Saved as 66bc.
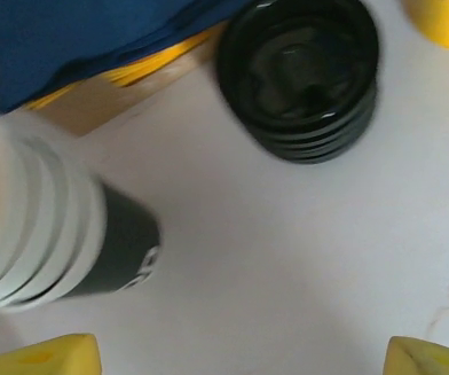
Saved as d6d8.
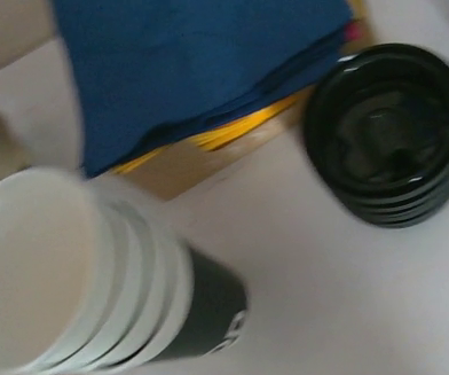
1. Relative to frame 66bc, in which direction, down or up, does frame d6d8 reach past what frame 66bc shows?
up
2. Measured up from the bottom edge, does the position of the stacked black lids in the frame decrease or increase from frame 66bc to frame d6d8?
decrease
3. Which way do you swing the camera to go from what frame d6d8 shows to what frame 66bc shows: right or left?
right
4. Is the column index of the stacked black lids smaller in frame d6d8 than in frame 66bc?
no
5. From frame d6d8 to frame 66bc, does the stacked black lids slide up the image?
yes
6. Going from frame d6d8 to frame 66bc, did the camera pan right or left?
right
